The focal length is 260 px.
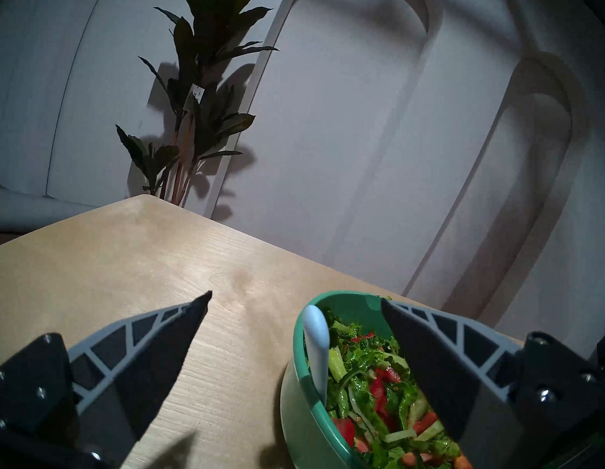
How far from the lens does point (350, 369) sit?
21.3cm

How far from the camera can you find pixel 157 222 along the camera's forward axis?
417 mm

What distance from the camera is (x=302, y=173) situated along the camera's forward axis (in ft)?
5.216

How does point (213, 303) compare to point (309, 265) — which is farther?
point (309, 265)

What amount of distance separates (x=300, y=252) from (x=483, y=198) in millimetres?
1278

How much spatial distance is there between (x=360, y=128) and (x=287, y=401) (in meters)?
1.568

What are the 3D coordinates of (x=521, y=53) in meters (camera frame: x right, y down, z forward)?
(1.276, -1.042, 1.184)

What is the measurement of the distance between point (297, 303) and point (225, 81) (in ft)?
4.272

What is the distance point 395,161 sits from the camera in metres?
1.389

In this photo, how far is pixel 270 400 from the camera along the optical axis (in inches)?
8.52

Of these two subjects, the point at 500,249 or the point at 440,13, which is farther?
the point at 500,249

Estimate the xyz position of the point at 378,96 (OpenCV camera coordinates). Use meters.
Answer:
(0.446, -0.799, 1.451)

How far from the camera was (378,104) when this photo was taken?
4.797 ft

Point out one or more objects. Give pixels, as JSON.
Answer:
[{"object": "salad", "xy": [371, 394]}]

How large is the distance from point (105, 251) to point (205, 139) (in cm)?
110.0

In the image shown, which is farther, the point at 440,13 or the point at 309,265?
the point at 440,13

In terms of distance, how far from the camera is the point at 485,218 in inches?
66.05

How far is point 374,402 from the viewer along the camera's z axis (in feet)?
0.654
